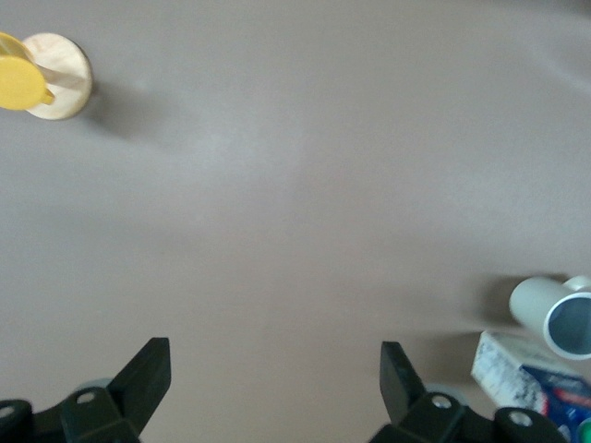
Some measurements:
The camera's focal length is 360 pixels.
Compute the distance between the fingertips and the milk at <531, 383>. 406 millimeters
